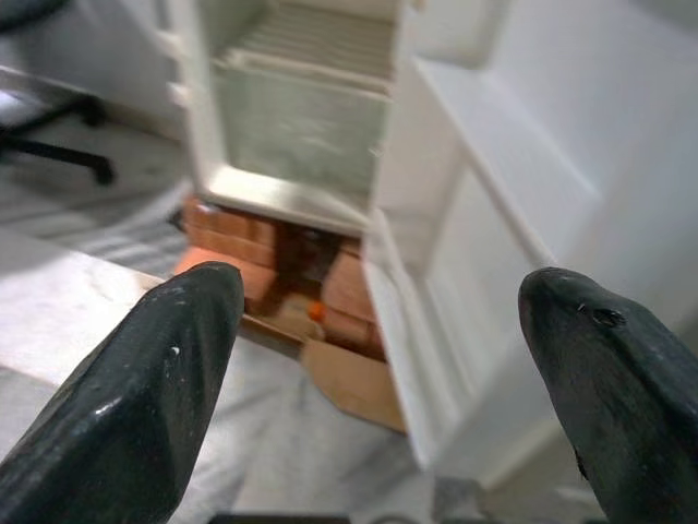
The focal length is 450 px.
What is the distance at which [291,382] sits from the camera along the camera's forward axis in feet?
2.846

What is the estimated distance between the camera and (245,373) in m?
0.867

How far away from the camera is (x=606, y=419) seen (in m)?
0.070

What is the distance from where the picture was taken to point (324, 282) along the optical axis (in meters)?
1.016

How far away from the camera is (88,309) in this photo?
0.916 meters

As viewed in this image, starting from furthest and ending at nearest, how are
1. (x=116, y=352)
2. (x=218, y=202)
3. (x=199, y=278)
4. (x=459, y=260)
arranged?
(x=218, y=202) > (x=459, y=260) > (x=199, y=278) > (x=116, y=352)

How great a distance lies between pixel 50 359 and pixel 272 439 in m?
0.447

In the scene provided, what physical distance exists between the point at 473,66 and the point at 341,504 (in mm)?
681

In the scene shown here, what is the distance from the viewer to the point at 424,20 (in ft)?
1.441

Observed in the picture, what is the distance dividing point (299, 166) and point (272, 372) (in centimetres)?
40.6

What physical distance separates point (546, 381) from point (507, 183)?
268 mm

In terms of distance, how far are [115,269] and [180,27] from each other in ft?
1.879

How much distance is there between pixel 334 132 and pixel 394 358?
17.14 inches

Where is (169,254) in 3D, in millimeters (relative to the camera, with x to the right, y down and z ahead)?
(-423, -22, 1036)

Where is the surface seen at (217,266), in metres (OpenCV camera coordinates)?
(-0.028, 0.001, 0.095)

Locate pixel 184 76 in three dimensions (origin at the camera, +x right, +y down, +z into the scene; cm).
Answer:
(-25.8, -29.0, 68.7)

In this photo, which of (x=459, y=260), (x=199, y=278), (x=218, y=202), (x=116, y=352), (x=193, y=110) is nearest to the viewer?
(x=116, y=352)

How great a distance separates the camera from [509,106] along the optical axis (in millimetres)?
405

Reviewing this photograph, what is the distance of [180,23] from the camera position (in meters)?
0.633

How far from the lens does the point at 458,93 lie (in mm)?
427

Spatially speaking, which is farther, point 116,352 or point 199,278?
point 199,278

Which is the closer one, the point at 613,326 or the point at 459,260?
the point at 613,326

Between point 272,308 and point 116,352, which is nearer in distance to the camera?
point 116,352
